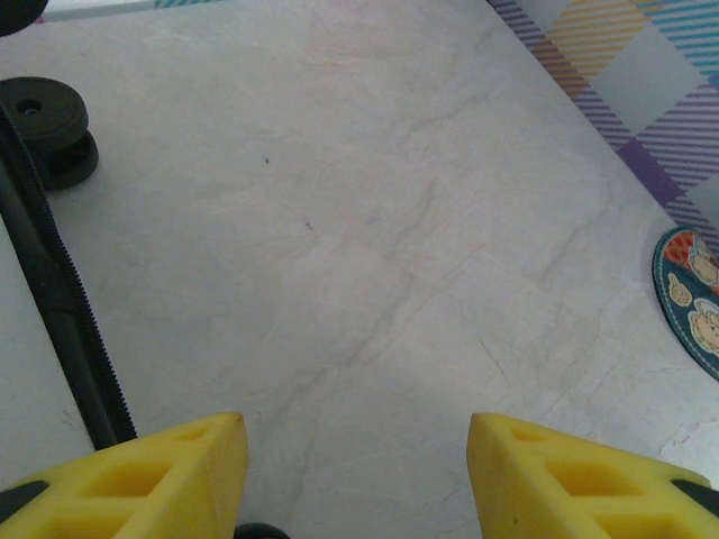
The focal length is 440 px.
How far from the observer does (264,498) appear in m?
0.25

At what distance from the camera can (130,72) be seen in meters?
0.34

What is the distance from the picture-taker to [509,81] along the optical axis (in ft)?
1.56

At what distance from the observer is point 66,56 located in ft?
1.07

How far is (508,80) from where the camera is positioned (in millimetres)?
477

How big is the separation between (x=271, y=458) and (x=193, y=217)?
167mm

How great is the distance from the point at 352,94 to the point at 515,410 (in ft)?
0.97

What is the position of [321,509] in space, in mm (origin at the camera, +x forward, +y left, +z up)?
(254, 18, -138)

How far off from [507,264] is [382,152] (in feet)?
0.47

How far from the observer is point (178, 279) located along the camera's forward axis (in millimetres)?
284

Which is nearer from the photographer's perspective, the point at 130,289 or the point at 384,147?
the point at 130,289

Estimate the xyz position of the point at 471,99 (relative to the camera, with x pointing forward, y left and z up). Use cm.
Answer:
(44.5, -12.0, 17.4)

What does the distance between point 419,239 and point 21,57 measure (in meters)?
0.32

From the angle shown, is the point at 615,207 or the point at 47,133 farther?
the point at 615,207

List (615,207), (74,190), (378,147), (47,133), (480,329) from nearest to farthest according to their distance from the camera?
(47,133)
(74,190)
(480,329)
(378,147)
(615,207)

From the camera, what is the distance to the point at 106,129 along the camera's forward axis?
0.31 m

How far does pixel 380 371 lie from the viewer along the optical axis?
0.980 ft
